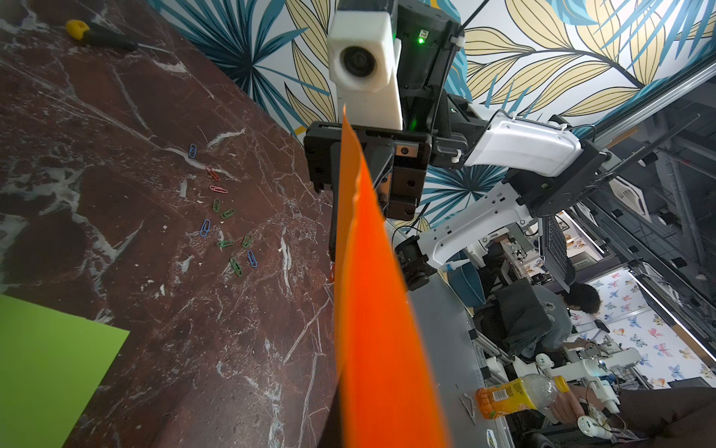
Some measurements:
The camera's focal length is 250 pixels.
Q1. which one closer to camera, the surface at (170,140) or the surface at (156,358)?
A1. The surface at (156,358) is nearer.

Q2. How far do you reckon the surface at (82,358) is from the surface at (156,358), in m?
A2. Best guess: 0.052m.

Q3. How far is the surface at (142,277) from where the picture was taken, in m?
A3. The surface at (142,277) sits about 0.272m away.

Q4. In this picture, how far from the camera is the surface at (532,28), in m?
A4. 0.556m or so.

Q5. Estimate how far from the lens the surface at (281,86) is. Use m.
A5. The depth is 0.646m.

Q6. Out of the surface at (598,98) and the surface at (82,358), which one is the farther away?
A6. I'd go with the surface at (598,98).

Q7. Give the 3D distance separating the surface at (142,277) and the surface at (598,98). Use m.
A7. 0.984m or so.

